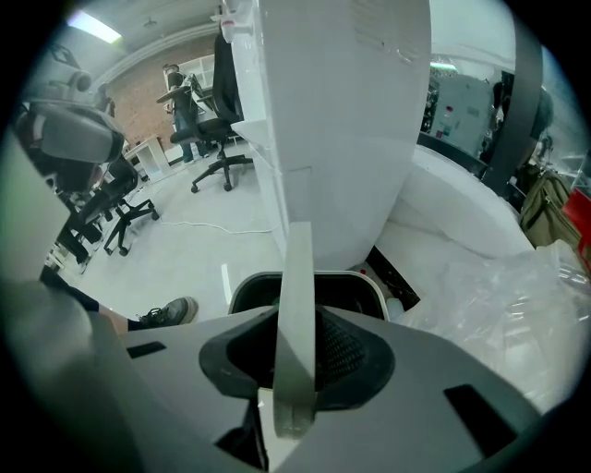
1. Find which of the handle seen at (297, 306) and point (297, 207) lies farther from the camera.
Point (297, 207) lies farther out.
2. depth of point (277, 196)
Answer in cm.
Depth: 20.1 cm.
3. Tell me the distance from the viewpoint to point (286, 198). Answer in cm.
18.0 cm or so.
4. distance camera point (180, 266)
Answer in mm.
The camera is 551 mm from point (180, 266).
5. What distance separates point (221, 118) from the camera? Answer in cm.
Close to 69.7 cm.
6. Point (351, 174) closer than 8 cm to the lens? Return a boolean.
False
